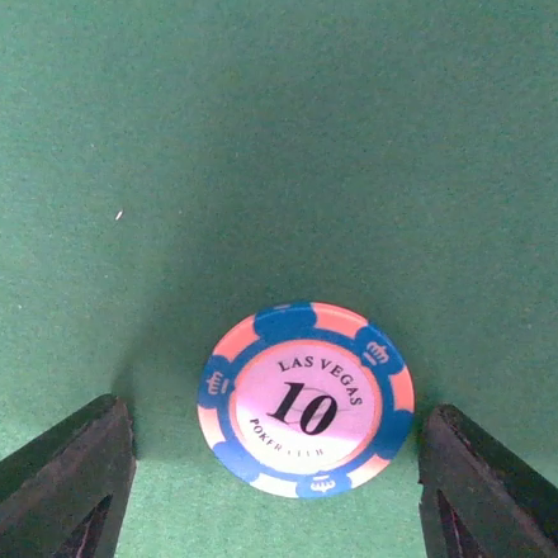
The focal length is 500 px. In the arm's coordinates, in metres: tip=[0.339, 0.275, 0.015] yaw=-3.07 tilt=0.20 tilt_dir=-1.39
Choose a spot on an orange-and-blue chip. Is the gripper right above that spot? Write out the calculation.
Orange-and-blue chip: at (307, 387)
Where the gripper would land: (281, 428)
Offset right in the picture ≈ 0.005 m
Offset up in the picture ≈ 0.010 m
Picture right, in the arm's axes = (cos(yaw), sin(yaw)) = (cos(-3.07), sin(-3.07)) = (-0.997, -0.072)
Picture up, in the arm's axes = (-sin(yaw), cos(yaw)) = (0.072, -0.997)
Move = offset right * picture right + offset up * picture up = 0.005 * (-0.997, -0.072) + 0.010 * (0.072, -0.997) = (-0.004, -0.010) m
Target = tip + move = (0.339, 0.275) + (-0.004, -0.010) = (0.335, 0.265) m
Length of the move = sqrt((-0.004)^2 + (-0.010)^2) = 0.011 m
Lined up (within 0.02 m)? 0.011 < 0.02, so yes
